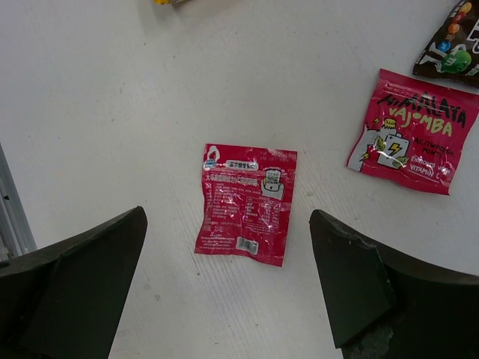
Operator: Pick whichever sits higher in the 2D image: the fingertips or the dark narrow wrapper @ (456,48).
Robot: the dark narrow wrapper @ (456,48)
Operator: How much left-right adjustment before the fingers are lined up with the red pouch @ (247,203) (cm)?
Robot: 1.3 cm right
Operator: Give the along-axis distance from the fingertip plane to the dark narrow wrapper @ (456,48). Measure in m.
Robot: roughly 0.166 m
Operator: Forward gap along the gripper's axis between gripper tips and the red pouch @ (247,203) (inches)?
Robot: roughly 3.1 in
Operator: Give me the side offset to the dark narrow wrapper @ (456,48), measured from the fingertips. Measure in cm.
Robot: 19.1 cm right
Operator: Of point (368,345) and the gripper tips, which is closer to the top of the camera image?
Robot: the gripper tips
